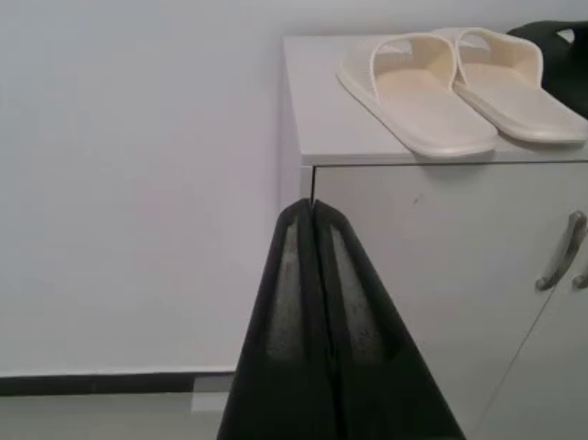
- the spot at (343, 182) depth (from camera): 32 centimetres.
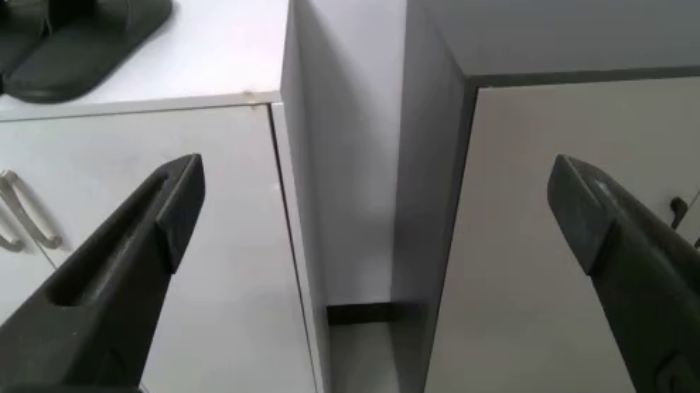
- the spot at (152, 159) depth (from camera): 42 centimetres.
